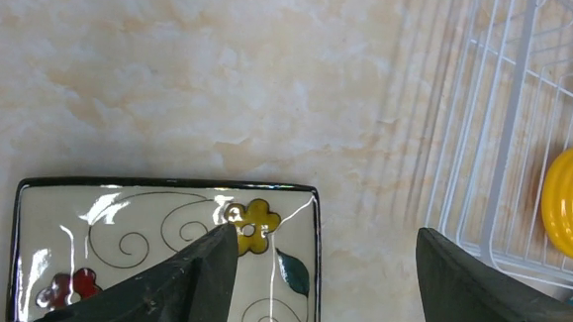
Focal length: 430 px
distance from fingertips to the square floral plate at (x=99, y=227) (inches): 9
